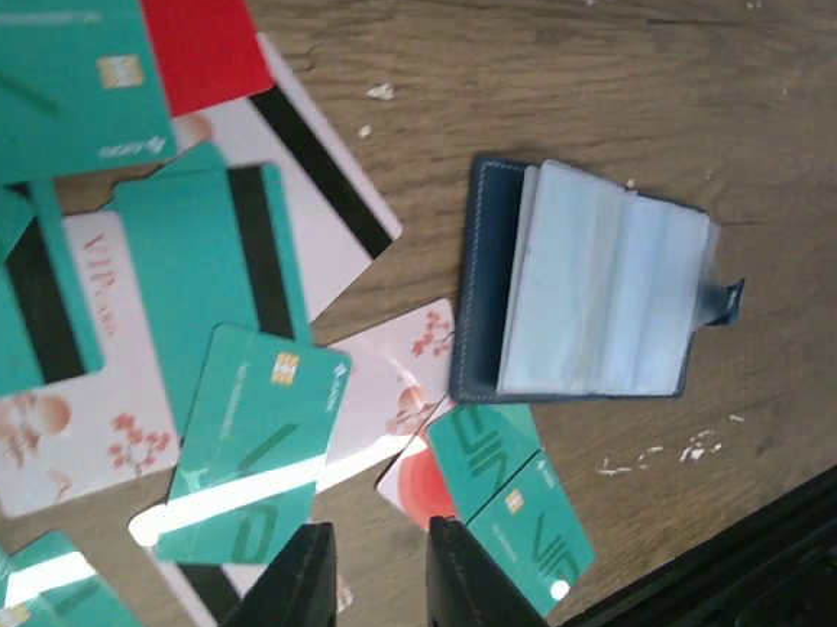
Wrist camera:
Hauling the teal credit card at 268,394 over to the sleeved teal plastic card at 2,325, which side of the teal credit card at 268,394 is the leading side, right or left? left
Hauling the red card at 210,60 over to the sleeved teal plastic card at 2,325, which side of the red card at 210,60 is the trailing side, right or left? right
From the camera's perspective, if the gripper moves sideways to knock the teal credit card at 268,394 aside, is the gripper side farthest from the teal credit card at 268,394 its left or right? right
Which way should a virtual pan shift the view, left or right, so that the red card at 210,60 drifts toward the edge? right
